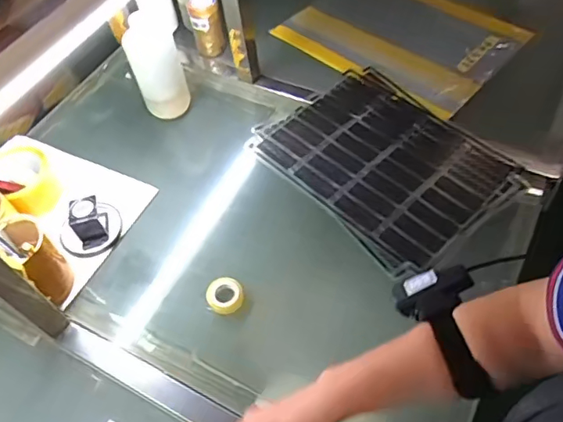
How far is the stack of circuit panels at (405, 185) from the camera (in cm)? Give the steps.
Edge pixels: (253, 129), (527, 187)
Physical size: about 41.2 cm
Size in pixels = sqrt((527 - 253)^2 + (187 - 129)^2) = 280 px
Focal length: about 500 px
Distance from the camera = focal length * physical size / size in pixels = 500 * 41.2 / 280 = 73.6 cm
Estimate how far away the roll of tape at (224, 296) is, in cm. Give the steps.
Edge pixels: (205, 296), (244, 296)
Physical size: about 4.9 cm
Size in pixels = 244 - 205 = 39 px
Distance from the camera = focal length * physical size / size in pixels = 500 * 4.9 / 39 = 62.8 cm
